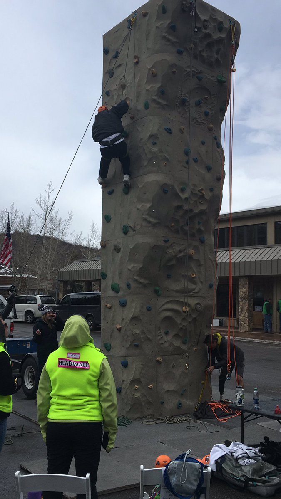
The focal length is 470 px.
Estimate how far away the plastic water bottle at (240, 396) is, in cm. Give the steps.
Endpoints: (239, 386), (239, 406)
Physical span ~ 27.3 cm
Apparent span = 406 - 386 = 20 px
Depth = focal length * physical span / apparent span = 470 * 27.3 / 20 = 641.5 cm
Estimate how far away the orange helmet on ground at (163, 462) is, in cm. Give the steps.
Endpoints: (155, 460), (171, 460)
Physical span ~ 15.8 cm
Apparent span = 171 - 155 = 16 px
Depth = focal length * physical span / apparent span = 470 * 15.8 / 16 = 464.1 cm
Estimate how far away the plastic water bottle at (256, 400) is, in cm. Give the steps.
Endpoints: (255, 388), (256, 409)
Physical span ~ 27.9 cm
Apparent span = sqrt((256 - 255)**2 + (409 - 388)**2) = 21 px
Depth = focal length * physical span / apparent span = 470 * 27.9 / 21 = 624.4 cm
